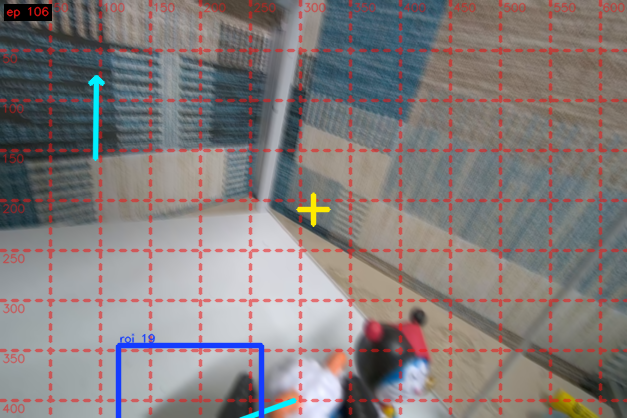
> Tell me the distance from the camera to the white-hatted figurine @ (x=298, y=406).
7.6 centimetres
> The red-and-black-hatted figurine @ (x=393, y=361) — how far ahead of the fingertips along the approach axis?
1.0 centimetres
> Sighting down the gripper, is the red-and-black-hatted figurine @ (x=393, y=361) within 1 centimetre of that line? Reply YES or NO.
NO
